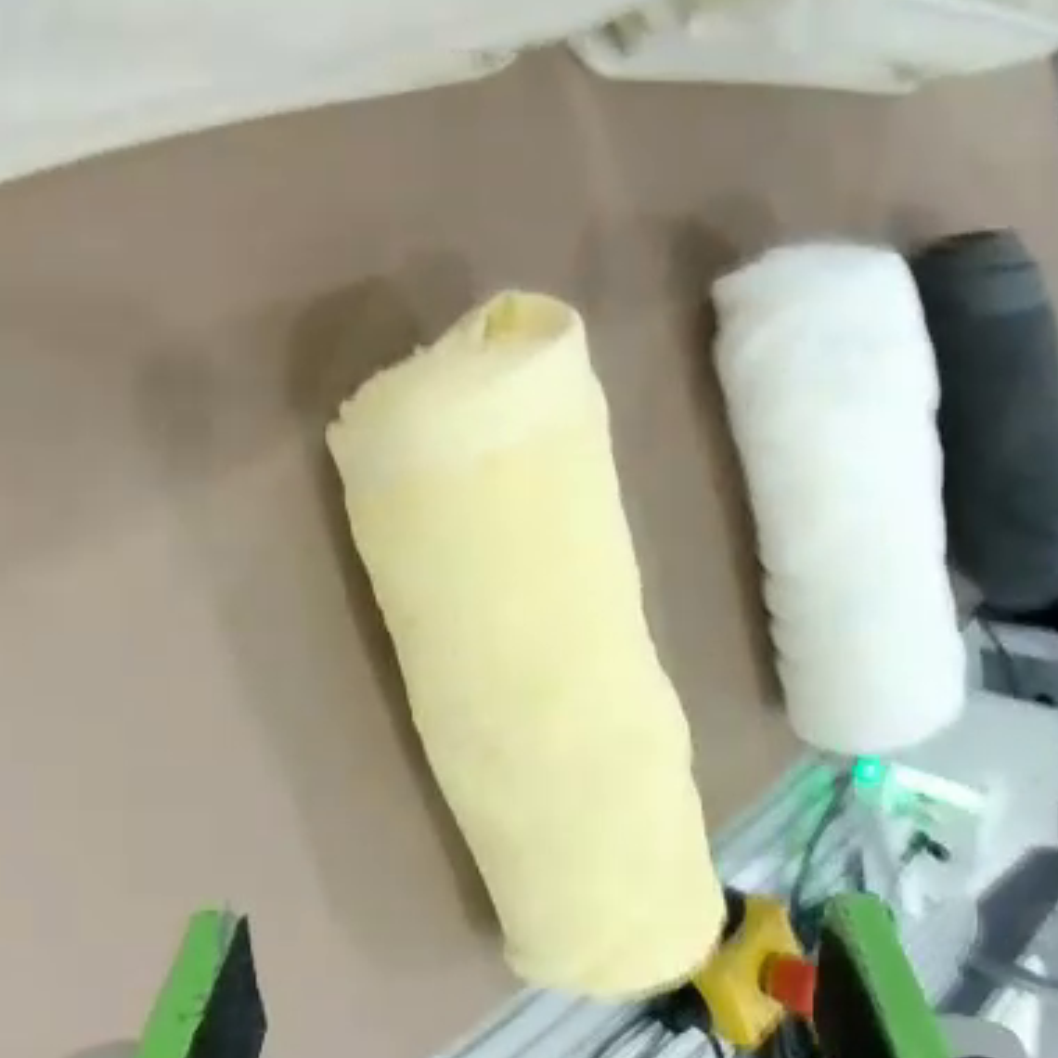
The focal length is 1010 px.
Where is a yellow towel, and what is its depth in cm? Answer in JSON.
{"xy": [471, 449], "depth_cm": 25.5}
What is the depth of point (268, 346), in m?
0.279
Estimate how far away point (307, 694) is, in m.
0.303
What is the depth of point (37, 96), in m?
0.170
